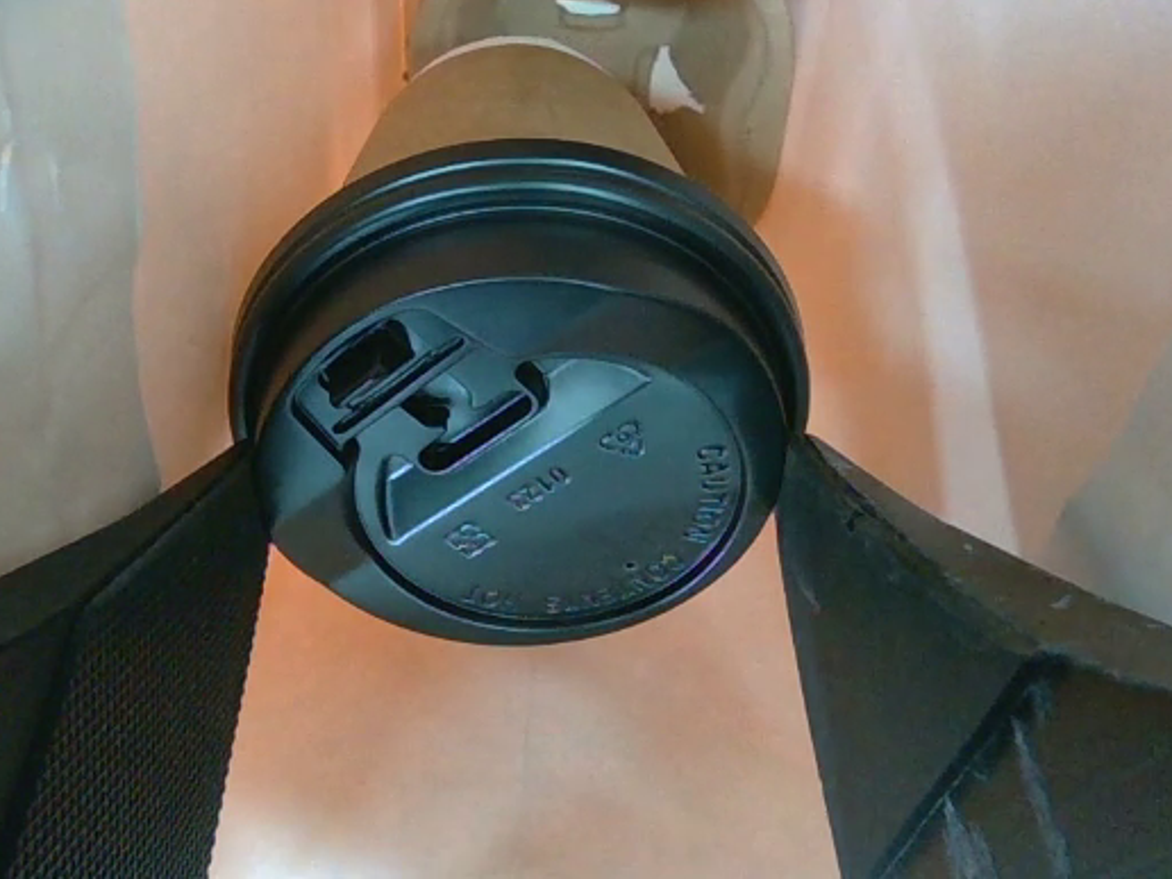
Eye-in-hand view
- How far should the jaws open to grab the black lid @ (521, 373) (inches)? Answer in JSON.
- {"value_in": 3.2}
- Need depth of the black lid @ (521, 373) from the camera. Measure in inches. Answer in JSON.
- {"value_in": 5.1}
